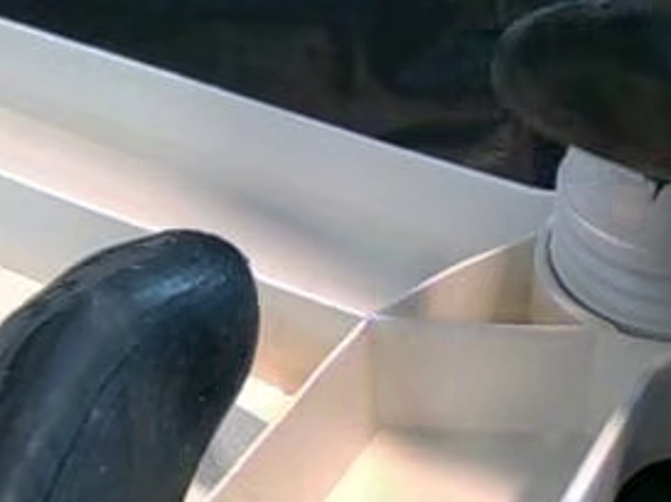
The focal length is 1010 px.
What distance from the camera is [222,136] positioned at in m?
0.241

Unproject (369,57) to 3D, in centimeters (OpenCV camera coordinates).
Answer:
(1.1, -5.6, 29.1)

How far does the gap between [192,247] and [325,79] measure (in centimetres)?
19.4

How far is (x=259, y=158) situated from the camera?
238 mm

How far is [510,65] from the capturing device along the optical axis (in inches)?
5.45

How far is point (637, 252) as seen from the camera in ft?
0.538

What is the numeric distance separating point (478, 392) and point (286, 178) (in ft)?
0.256

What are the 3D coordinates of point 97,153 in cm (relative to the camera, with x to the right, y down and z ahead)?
(-6.0, -2.5, 26.5)

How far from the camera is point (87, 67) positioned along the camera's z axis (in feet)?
0.849

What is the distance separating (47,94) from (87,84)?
0.015 metres

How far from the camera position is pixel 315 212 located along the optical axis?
9.17 inches

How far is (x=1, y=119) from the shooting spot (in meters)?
0.279

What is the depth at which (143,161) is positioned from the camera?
25.8 cm

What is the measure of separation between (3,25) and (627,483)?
0.194 meters

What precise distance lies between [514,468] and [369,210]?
7.1 centimetres

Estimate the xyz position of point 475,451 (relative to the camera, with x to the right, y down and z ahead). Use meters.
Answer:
(0.026, 0.036, 0.182)

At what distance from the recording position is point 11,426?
0.066m
